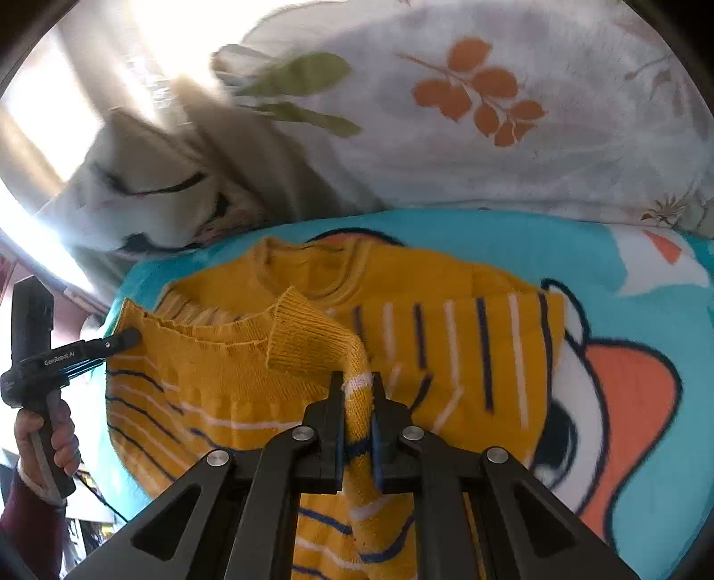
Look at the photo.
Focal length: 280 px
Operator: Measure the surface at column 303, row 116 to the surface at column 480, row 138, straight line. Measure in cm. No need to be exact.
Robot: The distance is about 13 cm.
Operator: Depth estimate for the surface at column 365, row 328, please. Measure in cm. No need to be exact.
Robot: Around 17 cm.
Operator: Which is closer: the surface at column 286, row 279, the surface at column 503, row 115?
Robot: The surface at column 503, row 115.
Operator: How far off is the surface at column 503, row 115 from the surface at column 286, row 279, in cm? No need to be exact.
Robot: Somewhere around 23 cm.
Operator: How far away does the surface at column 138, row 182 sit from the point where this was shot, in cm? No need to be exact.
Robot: The depth is 20 cm.
